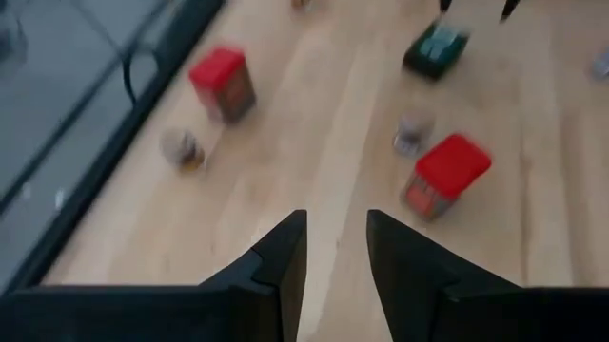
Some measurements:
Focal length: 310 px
<question>Work out how much farther the spot at (126, 228) lies from the camera than the spot at (432, 250) does. Report lengths in meters. No need to be exact.</question>
<answer>~0.28 m</answer>
<question>What is the depth value of the spot at (75, 133)? Report lengths in meters. No need to be exact.</question>
<answer>~1.49 m</answer>
<question>What is the distance between the spot at (86, 87) and the spot at (432, 250), measured point to point? Report lengths in meters. No need to be exact.</question>
<answer>~2.04 m</answer>
<question>Which object has the greater depth, the spot at (86, 87) or the spot at (524, 239)?</question>
<answer>The spot at (86, 87)</answer>
<question>Estimate the camera's range to the spot at (471, 256). Report lengths in meters. No need to be exact.</question>
<answer>~0.32 m</answer>
<question>What depth would a depth sensor at the camera report for the spot at (64, 80)? Report lengths in meters. No need to be exact.</question>
<answer>~1.68 m</answer>
